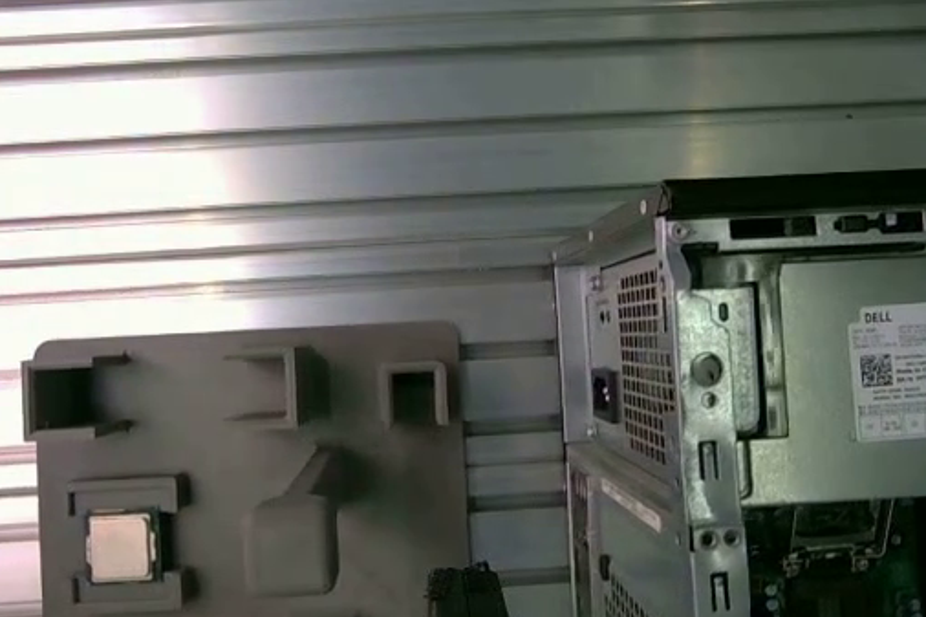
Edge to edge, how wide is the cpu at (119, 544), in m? 0.034 m
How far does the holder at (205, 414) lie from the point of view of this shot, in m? 0.371 m
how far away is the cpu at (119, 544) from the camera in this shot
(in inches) 13.9 in
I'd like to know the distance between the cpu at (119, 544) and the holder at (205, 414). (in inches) 2.9 in
